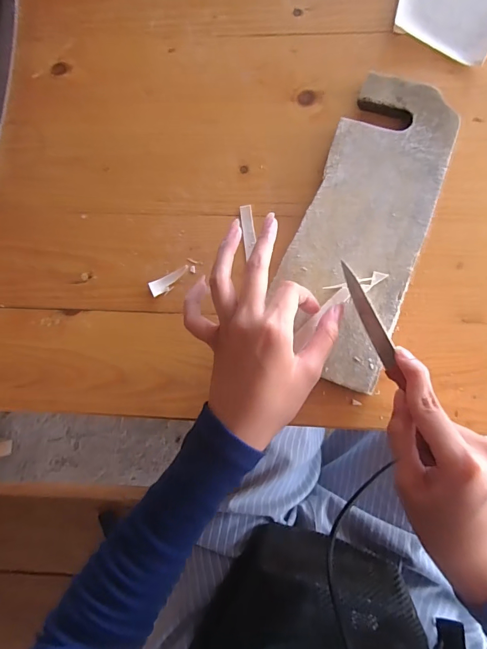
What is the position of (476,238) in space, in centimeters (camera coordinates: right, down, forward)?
(19.6, -7.2, 32.3)

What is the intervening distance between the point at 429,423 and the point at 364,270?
0.131 meters

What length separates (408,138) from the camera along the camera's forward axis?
327 millimetres

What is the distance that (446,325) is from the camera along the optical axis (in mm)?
317

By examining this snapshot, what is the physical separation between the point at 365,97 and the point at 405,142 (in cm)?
5.7

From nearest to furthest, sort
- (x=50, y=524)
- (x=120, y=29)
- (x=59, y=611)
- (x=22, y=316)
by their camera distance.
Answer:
(x=59, y=611) → (x=22, y=316) → (x=120, y=29) → (x=50, y=524)

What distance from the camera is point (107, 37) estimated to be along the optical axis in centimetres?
37.8

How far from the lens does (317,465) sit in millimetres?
452

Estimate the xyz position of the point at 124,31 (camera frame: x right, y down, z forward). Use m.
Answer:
(-0.116, -0.286, 0.377)

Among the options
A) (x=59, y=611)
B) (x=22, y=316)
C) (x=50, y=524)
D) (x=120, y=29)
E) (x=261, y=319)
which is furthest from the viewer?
(x=50, y=524)

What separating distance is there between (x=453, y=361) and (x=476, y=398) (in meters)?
0.034

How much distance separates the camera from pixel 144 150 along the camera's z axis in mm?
355

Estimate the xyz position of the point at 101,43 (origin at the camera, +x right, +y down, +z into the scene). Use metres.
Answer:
(-0.139, -0.275, 0.377)

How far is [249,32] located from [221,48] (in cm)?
3.1

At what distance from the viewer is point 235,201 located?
344mm

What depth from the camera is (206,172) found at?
0.349 metres

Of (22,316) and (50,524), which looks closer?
(22,316)

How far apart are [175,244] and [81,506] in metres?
0.415

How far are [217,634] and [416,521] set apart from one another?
208 millimetres

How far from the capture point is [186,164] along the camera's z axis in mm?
350

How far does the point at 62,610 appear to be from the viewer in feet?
0.942

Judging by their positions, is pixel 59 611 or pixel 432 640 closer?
pixel 59 611

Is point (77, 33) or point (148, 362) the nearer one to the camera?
point (148, 362)
